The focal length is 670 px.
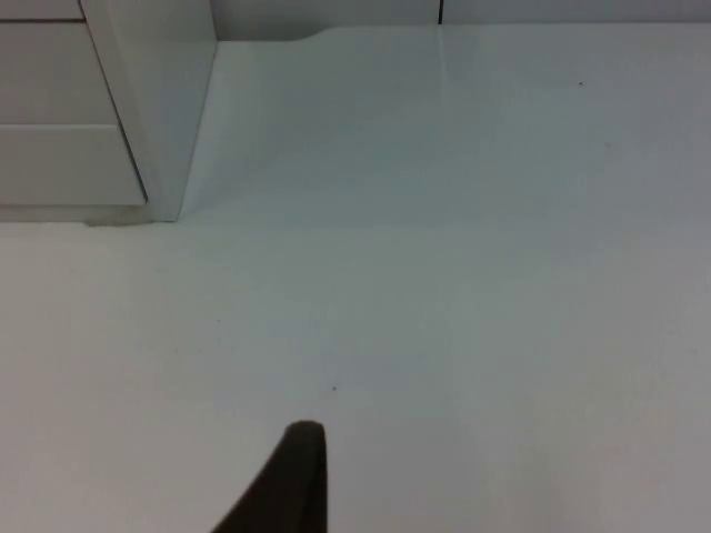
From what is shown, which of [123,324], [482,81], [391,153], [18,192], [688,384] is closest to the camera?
[688,384]

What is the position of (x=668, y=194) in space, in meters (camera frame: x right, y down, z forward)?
(0.257, -0.075, 0.559)

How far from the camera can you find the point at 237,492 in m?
0.400

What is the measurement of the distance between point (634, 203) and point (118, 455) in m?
0.431

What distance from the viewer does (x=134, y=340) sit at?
471mm

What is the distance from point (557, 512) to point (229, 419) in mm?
204

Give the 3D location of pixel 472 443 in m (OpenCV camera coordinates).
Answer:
(0.073, 0.097, 0.419)

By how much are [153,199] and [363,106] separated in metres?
0.229

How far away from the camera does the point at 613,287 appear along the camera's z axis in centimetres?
49.8

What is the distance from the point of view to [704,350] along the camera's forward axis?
0.461 m

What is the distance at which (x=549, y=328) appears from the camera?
0.474m

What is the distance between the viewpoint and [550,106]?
0.640m

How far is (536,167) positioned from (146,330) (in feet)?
1.139

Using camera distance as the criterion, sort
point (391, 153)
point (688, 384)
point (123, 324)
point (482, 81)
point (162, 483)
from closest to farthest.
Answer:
point (162, 483) → point (688, 384) → point (123, 324) → point (391, 153) → point (482, 81)

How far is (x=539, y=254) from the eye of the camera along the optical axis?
0.518m

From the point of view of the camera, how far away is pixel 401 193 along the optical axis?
564mm

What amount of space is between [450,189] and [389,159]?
0.208 feet

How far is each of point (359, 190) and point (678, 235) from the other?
25.3 centimetres

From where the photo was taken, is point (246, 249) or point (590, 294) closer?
point (590, 294)

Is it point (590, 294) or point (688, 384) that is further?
point (590, 294)

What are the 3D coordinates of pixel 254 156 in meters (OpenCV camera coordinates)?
(-0.088, -0.115, 0.598)

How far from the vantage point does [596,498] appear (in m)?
0.396
